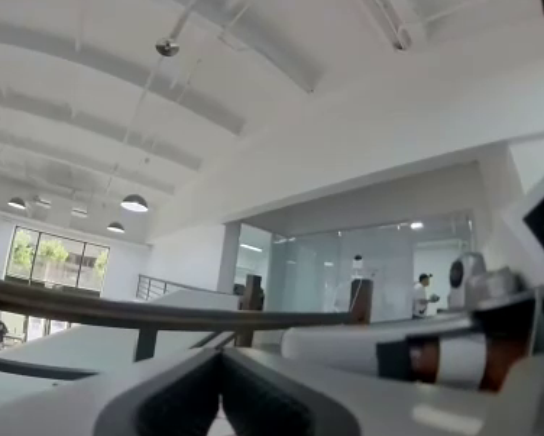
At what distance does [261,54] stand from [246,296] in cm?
277.8

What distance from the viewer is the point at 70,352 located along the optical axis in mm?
1067

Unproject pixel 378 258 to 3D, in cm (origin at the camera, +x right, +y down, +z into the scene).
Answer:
(183.6, 65.4, 371.4)

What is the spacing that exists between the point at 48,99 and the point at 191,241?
148.83 inches

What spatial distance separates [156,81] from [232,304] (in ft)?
10.371

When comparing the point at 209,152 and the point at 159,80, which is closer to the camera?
the point at 159,80

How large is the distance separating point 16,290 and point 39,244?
564.9 centimetres

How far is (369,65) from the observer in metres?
2.287

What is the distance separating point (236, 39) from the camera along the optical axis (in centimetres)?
195.6

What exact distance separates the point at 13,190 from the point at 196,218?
15.982 feet

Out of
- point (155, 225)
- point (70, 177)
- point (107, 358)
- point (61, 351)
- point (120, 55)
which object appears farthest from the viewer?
point (155, 225)

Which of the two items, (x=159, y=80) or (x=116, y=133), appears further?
(x=116, y=133)

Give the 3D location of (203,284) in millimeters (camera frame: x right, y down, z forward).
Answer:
(-1189, 1186, 3627)

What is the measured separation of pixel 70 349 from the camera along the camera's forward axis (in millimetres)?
1078

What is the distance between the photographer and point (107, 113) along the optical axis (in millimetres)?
2864

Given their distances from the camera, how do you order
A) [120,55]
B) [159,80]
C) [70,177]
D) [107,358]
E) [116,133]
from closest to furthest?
[107,358] → [120,55] → [159,80] → [116,133] → [70,177]

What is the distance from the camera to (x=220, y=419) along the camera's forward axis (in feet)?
1.491

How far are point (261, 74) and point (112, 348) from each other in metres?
3.479

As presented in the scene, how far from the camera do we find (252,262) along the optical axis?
4625 millimetres

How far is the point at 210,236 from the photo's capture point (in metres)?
3.887

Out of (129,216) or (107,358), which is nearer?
(107,358)

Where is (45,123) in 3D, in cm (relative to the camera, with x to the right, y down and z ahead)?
(-382.3, -185.8, 246.2)

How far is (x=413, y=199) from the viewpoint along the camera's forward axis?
3.451m
